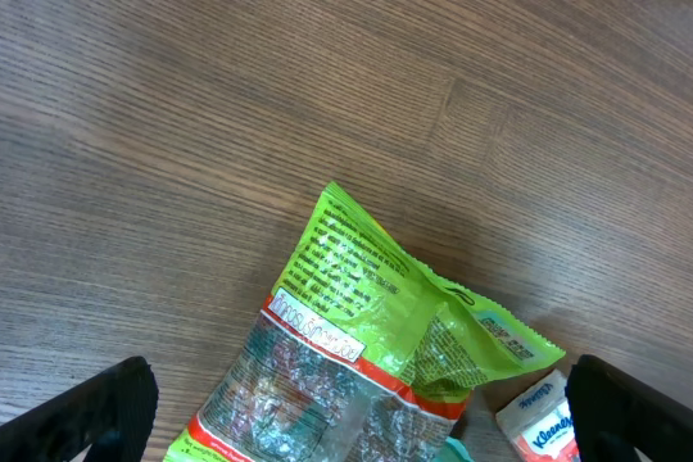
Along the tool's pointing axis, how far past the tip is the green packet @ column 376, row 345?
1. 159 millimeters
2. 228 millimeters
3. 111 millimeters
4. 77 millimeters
4
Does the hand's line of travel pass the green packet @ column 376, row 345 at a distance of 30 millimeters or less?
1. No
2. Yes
1
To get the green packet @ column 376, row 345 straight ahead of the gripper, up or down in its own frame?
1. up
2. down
2
